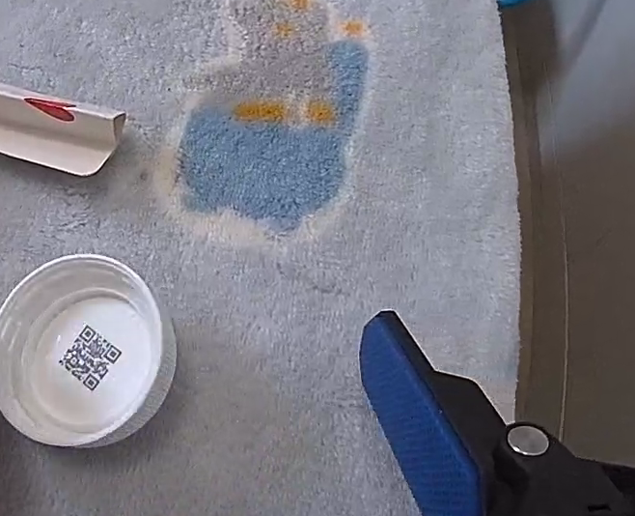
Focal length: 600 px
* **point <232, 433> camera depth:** 12.5 cm
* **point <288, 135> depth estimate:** 15.6 cm
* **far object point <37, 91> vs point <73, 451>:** point <37, 91>
